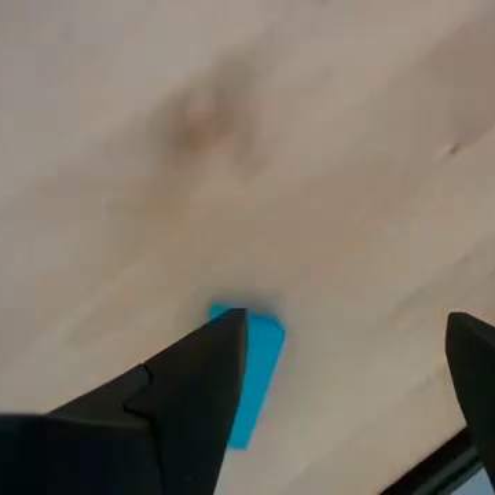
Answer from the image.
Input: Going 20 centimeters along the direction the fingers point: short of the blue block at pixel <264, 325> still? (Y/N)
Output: N
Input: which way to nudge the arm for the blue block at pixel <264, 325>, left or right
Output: For the blue block at pixel <264, 325>, it's left.
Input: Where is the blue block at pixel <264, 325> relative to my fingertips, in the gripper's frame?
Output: You'd move 2.8 centimeters to the left, 4.4 centimeters down and 8.1 centimeters forward.
